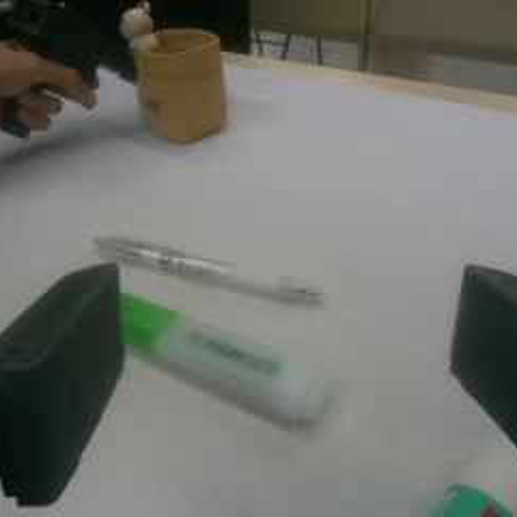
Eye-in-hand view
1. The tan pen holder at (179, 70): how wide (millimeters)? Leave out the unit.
73
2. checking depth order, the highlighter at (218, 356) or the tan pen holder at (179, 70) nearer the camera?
highlighter
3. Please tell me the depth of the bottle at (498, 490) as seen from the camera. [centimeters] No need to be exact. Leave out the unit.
14
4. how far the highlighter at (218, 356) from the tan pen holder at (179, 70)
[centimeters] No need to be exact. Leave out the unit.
26
